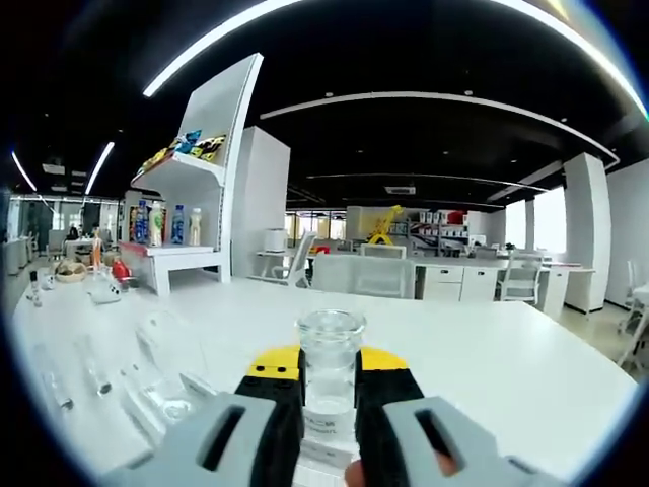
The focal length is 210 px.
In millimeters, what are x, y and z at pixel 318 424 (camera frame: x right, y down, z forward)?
(-9, 115, 101)

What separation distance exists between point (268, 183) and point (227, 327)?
2893mm

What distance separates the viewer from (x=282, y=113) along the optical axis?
2.576 metres

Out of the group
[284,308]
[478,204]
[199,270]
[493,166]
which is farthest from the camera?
[478,204]

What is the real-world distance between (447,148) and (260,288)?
3795 mm

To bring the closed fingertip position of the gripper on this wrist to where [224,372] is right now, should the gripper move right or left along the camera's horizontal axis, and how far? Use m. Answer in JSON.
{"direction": "left", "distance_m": 0.196}

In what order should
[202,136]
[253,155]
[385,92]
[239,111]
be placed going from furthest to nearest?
[253,155], [385,92], [202,136], [239,111]

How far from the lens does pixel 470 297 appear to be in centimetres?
177.0

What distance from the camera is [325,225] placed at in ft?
16.993

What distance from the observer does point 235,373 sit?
288 millimetres

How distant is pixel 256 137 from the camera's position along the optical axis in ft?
8.799

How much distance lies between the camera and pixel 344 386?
97mm

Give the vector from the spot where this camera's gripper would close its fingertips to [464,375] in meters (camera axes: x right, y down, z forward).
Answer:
(0.227, 0.181, 0.149)

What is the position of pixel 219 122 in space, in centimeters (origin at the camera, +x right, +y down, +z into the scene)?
(-60.9, -65.8, 90.2)

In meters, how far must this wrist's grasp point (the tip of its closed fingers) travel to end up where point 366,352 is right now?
0.031

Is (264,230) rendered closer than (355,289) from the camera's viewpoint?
No

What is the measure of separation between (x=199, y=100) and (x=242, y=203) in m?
1.667

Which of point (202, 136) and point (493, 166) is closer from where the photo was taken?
point (202, 136)

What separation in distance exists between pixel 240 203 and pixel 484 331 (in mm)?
2829

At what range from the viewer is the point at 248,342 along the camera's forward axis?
410 mm

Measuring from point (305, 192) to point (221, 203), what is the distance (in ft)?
14.372

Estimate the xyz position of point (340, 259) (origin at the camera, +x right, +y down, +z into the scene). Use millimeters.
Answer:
(34, 67, 969)

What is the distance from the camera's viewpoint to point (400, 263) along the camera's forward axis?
34.72 inches

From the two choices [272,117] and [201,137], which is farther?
[272,117]

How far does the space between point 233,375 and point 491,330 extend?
2.054 ft

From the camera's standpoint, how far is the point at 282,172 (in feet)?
11.034

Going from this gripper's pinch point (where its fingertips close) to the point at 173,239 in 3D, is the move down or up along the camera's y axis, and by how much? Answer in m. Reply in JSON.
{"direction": "up", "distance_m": 0.078}
